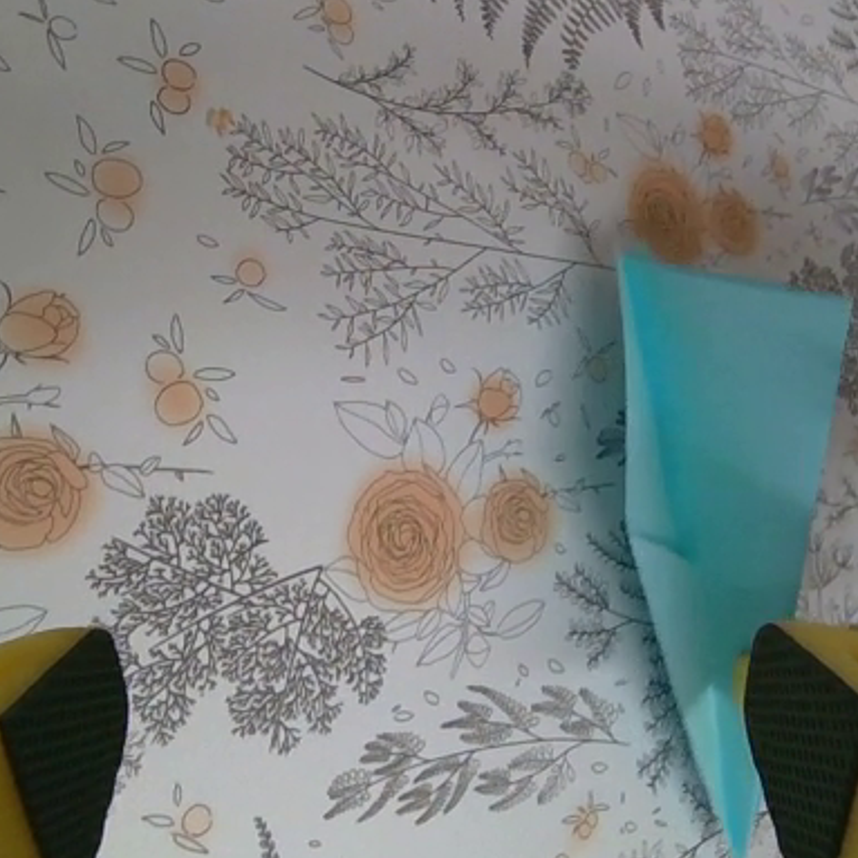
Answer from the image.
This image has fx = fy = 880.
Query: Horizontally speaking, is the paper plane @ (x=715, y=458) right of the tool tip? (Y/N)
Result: Y
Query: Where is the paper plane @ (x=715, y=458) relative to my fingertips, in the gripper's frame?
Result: right: 99 mm, down: 92 mm, forward: 182 mm
